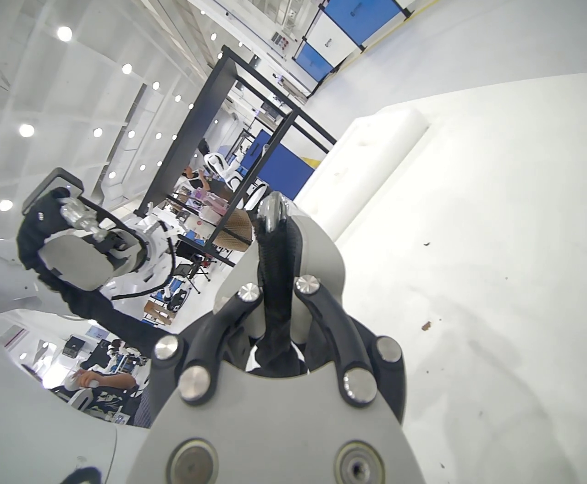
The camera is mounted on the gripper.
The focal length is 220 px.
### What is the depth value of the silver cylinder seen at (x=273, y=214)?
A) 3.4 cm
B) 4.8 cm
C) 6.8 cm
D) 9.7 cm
D) 9.7 cm

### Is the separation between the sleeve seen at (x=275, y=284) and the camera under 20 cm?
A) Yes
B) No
A) Yes

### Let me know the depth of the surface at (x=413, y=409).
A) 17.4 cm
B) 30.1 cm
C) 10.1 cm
A) 17.4 cm

